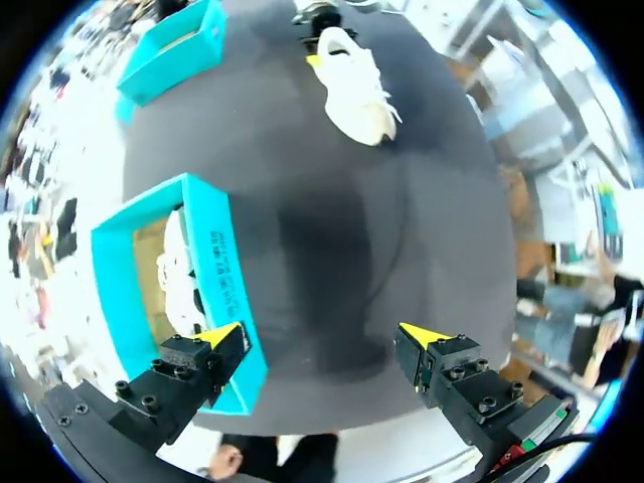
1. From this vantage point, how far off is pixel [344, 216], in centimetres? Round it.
around 38 centimetres
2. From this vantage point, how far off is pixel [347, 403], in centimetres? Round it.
around 38 centimetres
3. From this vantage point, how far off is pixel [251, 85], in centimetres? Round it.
around 37 centimetres
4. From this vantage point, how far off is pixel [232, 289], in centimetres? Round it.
around 32 centimetres
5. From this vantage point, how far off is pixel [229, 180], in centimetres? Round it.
around 37 centimetres
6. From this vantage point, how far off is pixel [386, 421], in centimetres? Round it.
around 39 centimetres
